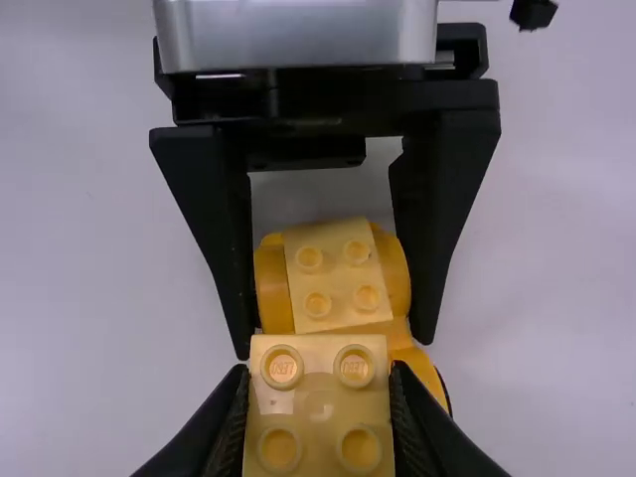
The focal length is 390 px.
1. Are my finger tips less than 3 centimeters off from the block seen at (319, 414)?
yes
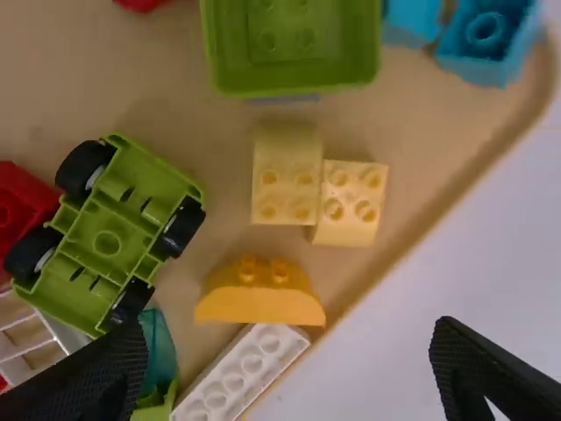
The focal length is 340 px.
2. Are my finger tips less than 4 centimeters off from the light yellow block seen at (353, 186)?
no
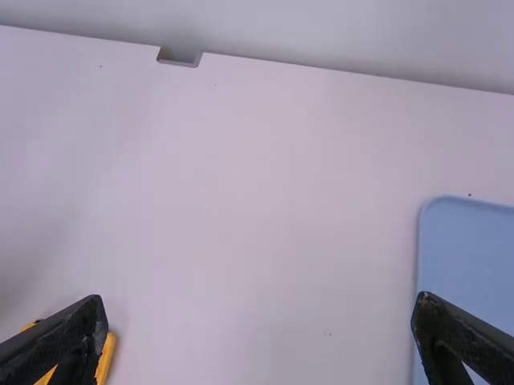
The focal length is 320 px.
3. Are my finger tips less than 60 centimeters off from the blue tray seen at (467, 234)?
yes
